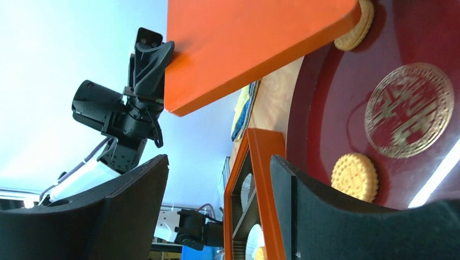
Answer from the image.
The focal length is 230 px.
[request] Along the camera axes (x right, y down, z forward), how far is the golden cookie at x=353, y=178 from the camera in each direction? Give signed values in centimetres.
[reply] (10.6, 4.2, 19.4)
